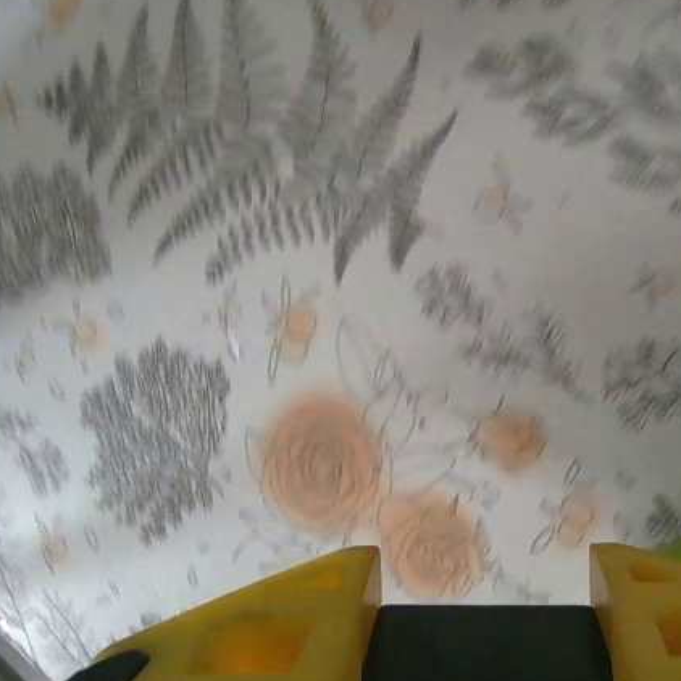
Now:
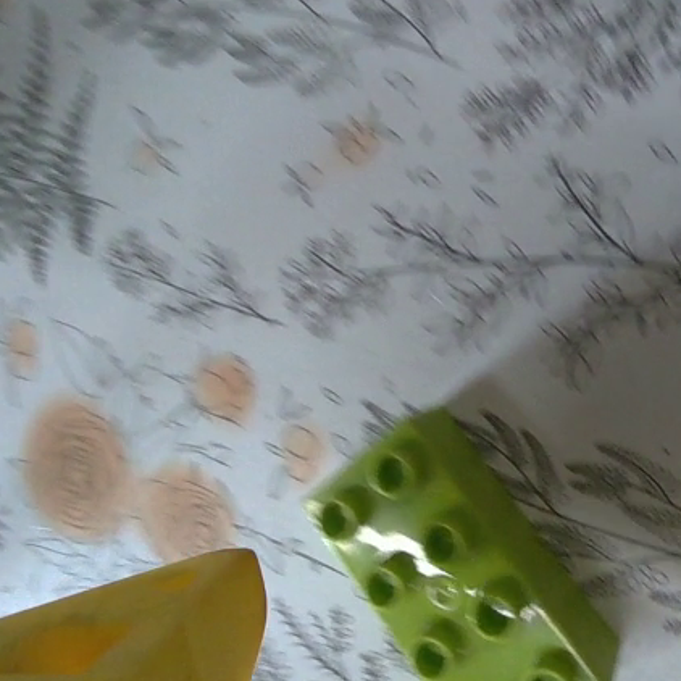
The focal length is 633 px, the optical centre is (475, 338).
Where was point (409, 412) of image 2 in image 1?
out of view
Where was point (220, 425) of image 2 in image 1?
[494, 470]
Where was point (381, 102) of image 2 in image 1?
out of view
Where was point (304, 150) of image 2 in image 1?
[660, 259]
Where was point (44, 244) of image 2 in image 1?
[351, 246]
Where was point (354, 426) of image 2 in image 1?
[638, 514]
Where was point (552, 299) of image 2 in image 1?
out of view
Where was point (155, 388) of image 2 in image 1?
[434, 415]
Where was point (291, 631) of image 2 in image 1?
hidden
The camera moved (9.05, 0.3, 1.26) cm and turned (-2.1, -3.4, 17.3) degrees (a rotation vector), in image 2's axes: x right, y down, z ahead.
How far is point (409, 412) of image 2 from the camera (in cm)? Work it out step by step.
Same point in image 1: out of view, so can't triangulate
Estimated depth ≈ 14.4 cm
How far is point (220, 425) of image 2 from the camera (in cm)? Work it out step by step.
Same point in image 1: (494, 470)
Lens distortion: small
With the camera's turn undone = (494, 470) rotated by (2.1, 3.4, -17.3) degrees = (566, 430)
Shift in x = 566 − 220 = 346 px
Pixels from centre = 566 − 475 = 91 px
Depth = (focal length × move right − pixels from centre × move ahead) ÷ shift = (633 × 9.05 − 91 × 1.26) ÷ 346 = (5728.65 − 114.66) ÷ 346 = 5613.99 ÷ 346 = 16.2 cm
